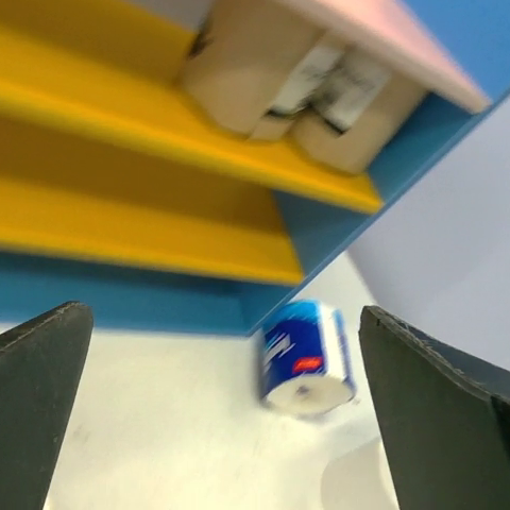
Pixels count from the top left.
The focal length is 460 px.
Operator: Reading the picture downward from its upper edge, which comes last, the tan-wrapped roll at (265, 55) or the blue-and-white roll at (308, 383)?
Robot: The blue-and-white roll.
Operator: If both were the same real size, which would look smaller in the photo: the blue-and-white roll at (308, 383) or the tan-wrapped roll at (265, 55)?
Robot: The blue-and-white roll.
